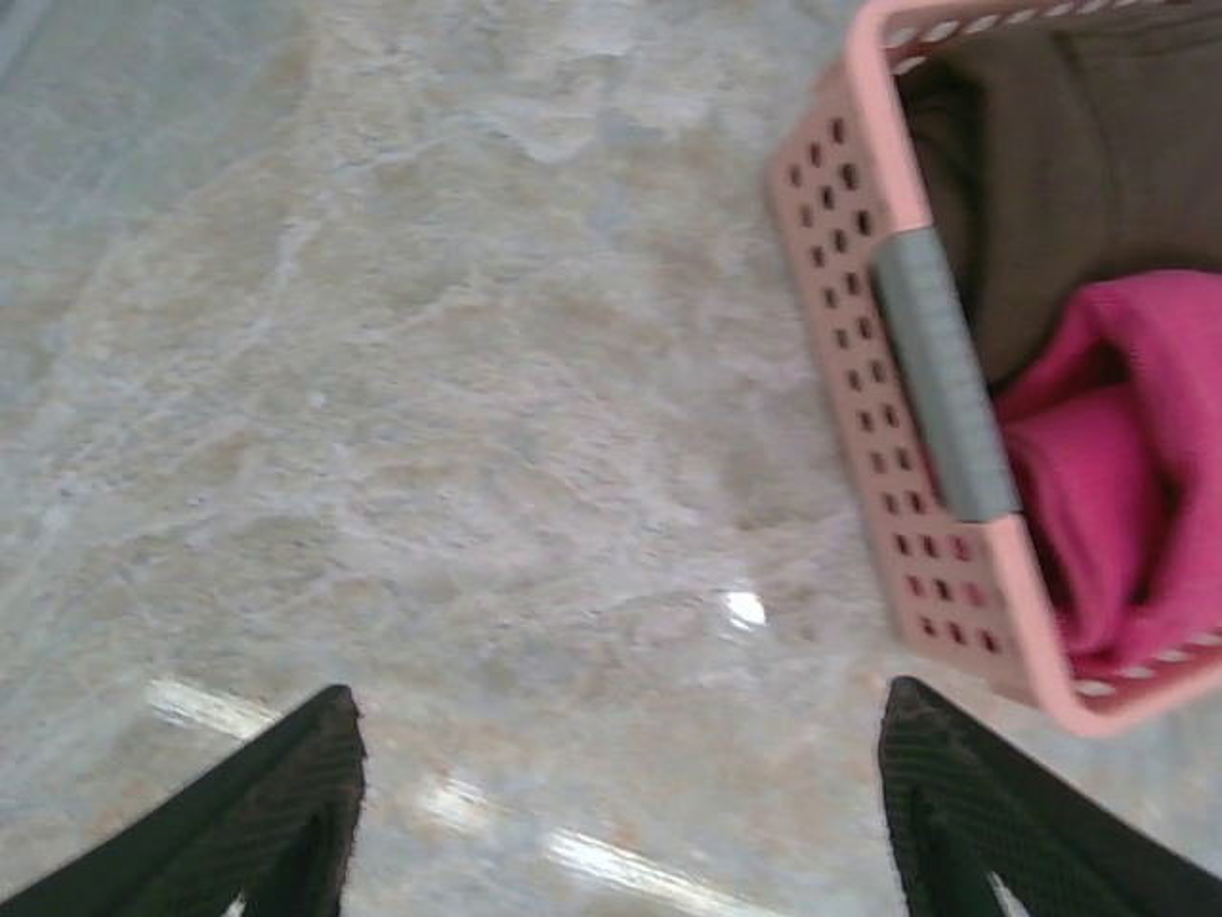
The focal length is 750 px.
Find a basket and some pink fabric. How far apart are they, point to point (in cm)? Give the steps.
Basket: at (871, 276), depth ≈ 22.5 cm
Pink fabric: at (1114, 419), depth ≈ 19.6 cm
Difference in the image plane ≈ 7.1 cm
Depth difference = 22.5 - 19.6 = 2.9 cm
Straight-line distance = √(difference in the image plane² + depth difference²) = √(7.1² + 2.9²) = 7.7 cm
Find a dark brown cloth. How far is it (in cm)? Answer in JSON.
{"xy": [1066, 134], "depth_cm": 19.5}
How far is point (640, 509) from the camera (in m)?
0.258
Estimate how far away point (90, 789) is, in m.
0.212
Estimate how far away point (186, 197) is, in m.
0.232
